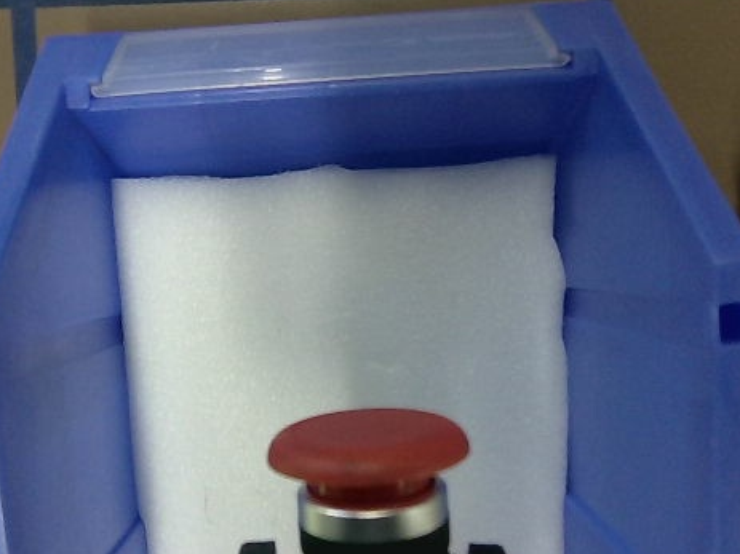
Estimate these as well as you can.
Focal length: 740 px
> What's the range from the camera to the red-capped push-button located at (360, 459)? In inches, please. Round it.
about 5 inches
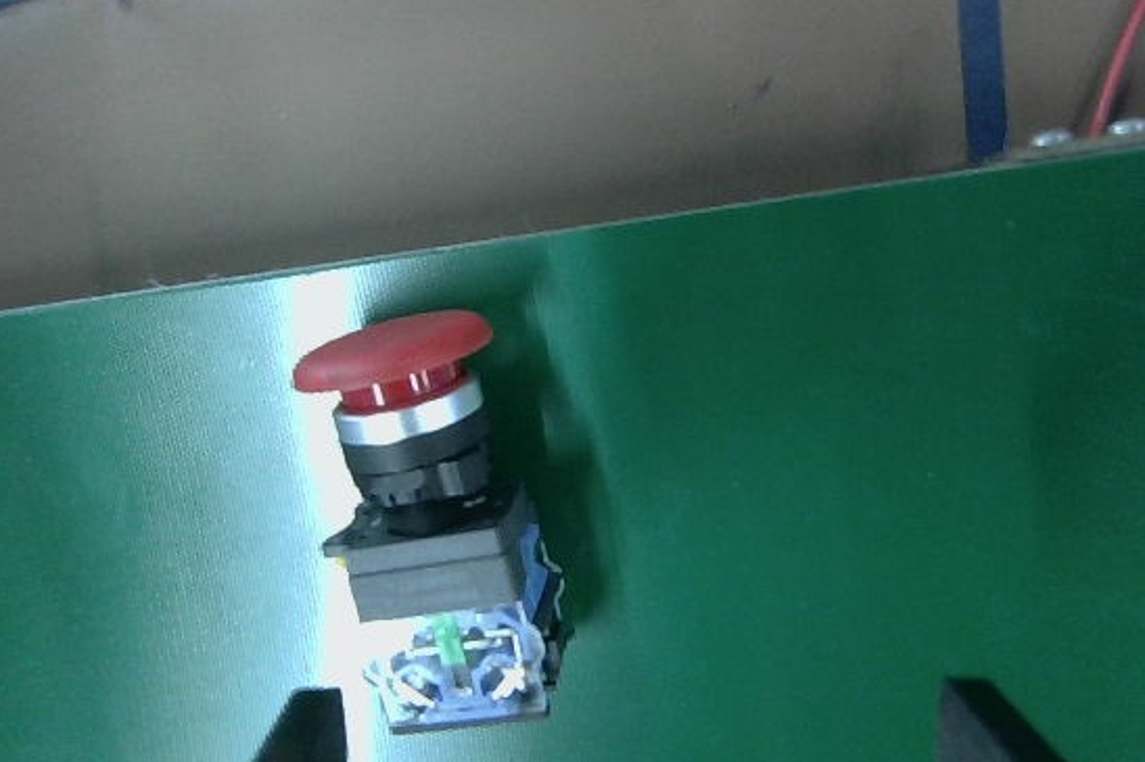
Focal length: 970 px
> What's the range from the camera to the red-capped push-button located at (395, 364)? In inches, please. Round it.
about 7 inches
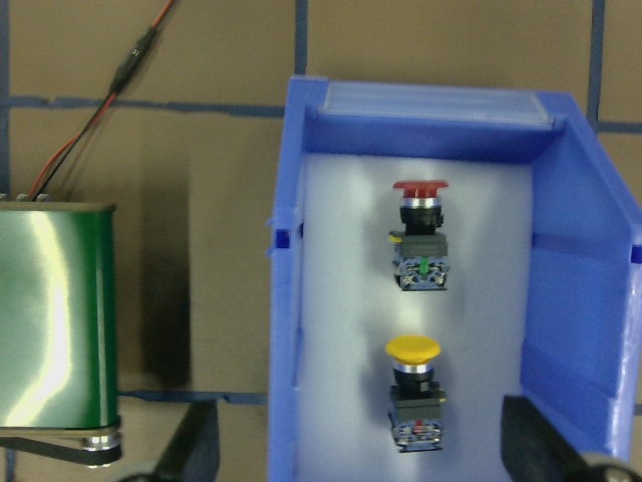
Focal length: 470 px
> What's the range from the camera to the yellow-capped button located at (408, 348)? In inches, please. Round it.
about 14 inches
